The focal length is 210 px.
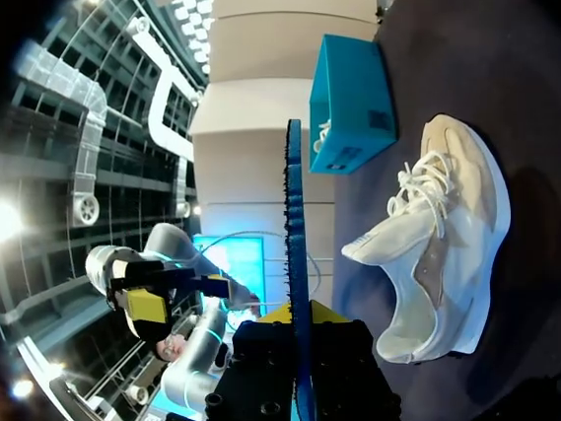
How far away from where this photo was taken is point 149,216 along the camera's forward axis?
5523 millimetres

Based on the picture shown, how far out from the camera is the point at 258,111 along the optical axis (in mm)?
1700

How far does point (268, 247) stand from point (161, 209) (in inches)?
227.44

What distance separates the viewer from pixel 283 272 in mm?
1933

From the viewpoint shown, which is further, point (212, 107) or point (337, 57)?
point (212, 107)

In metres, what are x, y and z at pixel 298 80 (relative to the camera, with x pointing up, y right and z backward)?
(1.362, 0.146, -1.861)

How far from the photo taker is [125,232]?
4.486 m

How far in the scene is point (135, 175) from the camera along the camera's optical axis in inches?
183.40

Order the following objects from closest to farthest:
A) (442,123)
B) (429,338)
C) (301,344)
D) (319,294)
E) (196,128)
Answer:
(301,344)
(429,338)
(442,123)
(196,128)
(319,294)

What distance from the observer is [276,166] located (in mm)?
1827

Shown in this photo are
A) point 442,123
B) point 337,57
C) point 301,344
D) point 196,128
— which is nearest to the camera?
point 301,344

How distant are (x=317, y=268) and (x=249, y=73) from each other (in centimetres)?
211.8

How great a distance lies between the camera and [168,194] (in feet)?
20.935

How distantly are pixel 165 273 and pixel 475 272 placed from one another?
1.109 ft

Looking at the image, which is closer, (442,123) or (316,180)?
(442,123)

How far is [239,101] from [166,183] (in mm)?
5481

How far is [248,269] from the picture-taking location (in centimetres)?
176.6

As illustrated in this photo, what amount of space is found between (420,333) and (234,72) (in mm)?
2378

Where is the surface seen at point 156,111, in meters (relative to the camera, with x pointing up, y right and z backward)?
(2.589, -3.289, -4.276)

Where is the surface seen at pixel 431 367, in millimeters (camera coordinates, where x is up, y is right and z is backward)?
(-238, 224, -184)

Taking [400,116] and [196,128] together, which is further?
[196,128]

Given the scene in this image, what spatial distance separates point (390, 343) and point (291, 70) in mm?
2299

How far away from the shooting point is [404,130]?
0.324 m
